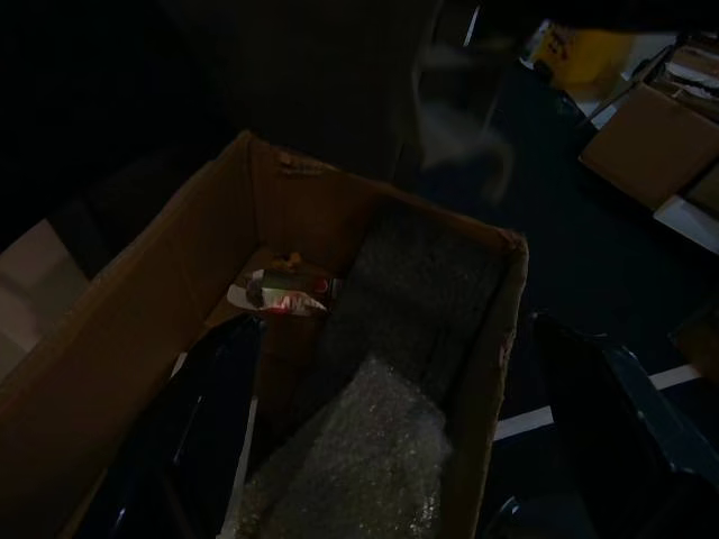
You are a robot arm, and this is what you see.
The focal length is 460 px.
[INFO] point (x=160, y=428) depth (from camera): 2.7 inches
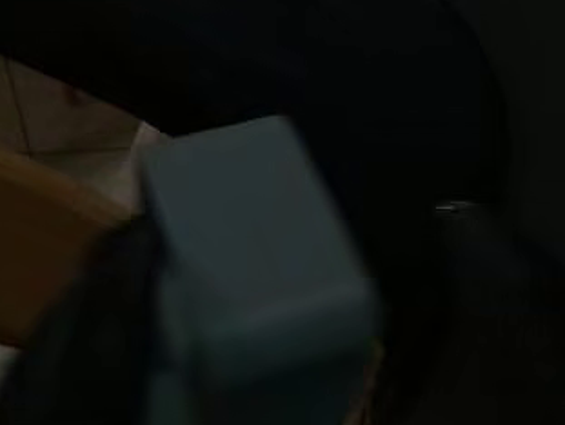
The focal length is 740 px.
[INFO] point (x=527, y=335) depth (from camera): 3.4 inches
